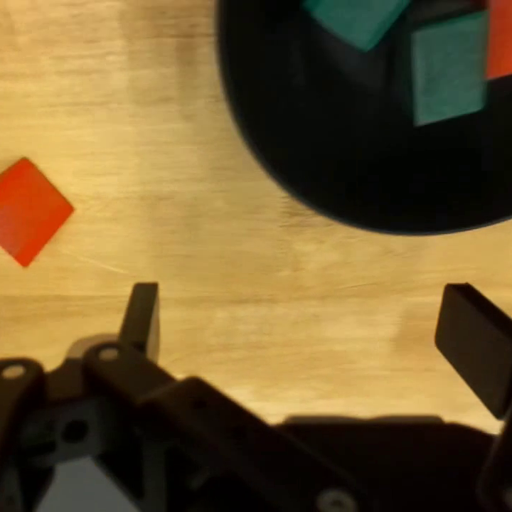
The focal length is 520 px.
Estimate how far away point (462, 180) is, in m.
0.23
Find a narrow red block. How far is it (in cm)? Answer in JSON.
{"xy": [20, 208], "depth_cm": 27.2}
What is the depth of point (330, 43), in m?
0.23
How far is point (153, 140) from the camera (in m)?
0.27
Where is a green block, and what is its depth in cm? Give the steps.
Position in the image: (450, 36)
Edge pixels: (411, 67), (485, 67)
Apparent span = 485 - 411 = 74 px
Actual span ≈ 2.9 cm
Distance = focal length * actual span / apparent span = 520 * 2.9 / 74 = 20.4 cm
